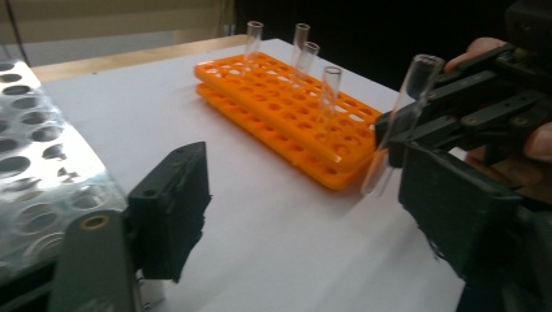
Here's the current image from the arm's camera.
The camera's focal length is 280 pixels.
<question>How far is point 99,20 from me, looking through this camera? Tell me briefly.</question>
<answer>The camera is 138.5 centimetres from point 99,20.</answer>
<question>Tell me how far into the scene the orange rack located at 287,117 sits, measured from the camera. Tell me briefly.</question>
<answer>Depth: 30.6 centimetres.</answer>
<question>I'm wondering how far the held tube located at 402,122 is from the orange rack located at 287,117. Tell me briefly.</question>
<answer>About 15.6 centimetres apart.</answer>
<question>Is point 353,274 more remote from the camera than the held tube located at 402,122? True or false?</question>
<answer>True</answer>
